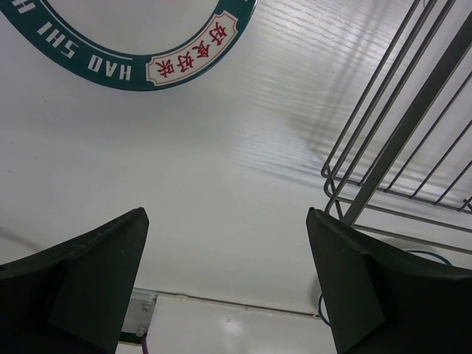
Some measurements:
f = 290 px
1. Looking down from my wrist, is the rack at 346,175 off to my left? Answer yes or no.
No
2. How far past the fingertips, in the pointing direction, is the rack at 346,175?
0.093m
